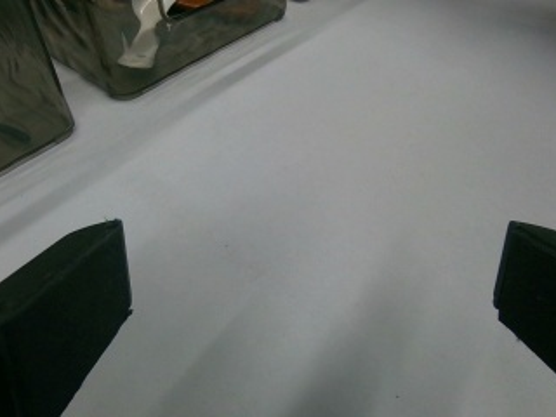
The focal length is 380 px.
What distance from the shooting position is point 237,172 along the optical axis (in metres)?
0.177

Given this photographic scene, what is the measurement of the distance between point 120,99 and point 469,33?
0.264 metres

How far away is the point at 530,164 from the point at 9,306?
0.767 feet

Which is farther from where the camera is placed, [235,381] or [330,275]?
[330,275]

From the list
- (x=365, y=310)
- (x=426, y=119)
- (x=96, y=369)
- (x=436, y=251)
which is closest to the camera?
(x=96, y=369)

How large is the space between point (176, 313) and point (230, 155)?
0.268ft

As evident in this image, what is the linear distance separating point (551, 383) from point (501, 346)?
0.019 m

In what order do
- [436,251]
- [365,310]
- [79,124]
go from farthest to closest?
[79,124] > [436,251] > [365,310]

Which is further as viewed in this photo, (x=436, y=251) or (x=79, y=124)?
(x=79, y=124)

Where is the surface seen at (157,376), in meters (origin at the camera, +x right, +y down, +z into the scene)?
(-0.038, 0.053, 0.120)

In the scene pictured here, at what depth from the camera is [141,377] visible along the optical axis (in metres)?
0.119

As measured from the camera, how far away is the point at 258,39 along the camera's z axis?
252 millimetres

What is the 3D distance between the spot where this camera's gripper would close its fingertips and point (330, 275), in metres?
0.041

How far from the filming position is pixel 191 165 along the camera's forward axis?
6.95 inches

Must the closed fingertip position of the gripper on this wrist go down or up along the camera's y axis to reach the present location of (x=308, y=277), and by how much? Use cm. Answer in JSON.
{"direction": "down", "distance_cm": 1.9}

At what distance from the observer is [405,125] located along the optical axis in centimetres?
21.2

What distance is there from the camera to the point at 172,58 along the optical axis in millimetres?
209

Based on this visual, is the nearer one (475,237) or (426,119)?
(475,237)

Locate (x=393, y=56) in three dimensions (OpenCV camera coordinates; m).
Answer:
(0.079, -0.105, 0.258)

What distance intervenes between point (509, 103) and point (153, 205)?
225 mm

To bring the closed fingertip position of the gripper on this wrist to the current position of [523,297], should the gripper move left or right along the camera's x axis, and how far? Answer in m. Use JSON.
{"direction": "right", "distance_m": 0.040}

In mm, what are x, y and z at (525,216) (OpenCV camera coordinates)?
(119, 4, 180)

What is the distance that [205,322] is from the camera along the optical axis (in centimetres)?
13.2

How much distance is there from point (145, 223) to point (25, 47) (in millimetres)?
80

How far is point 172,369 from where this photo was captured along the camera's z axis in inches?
4.78

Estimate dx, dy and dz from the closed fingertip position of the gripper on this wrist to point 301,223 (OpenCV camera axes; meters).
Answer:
(0.000, -0.001, 0.049)

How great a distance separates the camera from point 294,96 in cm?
21.8
